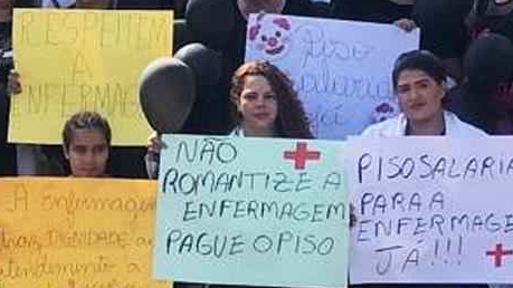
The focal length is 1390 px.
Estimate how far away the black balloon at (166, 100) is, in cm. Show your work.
Edges: (166, 56), (166, 134)
Real size ≈ 32.0 cm
Size in pixels = 134 − 56 = 78 px
Depth = focal length × real size / size in pixels = 1390 × 32.0 / 78 = 570.3 cm
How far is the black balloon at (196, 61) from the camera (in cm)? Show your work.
Edges: (187, 43), (218, 83)
Real size ≈ 21.5 cm
Size in pixels = √((218 − 187)² + (83 − 43)²) = 51 px
Depth = focal length × real size / size in pixels = 1390 × 21.5 / 51 = 586.0 cm
